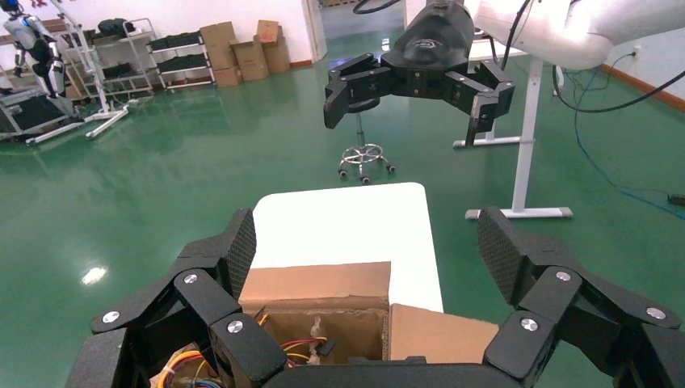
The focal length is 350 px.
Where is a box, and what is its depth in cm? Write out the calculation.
Pixel: (229, 77)
Opposite edges: (216, 80), (241, 74)
Size in the image = sqrt((241 - 216)^2 + (80 - 74)^2) = 26 px
Real size: about 37.8 cm
Distance from the camera = focal length * real size / size in the image = 350 * 37.8 / 26 = 508.8 cm
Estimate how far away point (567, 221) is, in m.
1.789
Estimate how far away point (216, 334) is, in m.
0.084
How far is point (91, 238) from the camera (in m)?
2.412
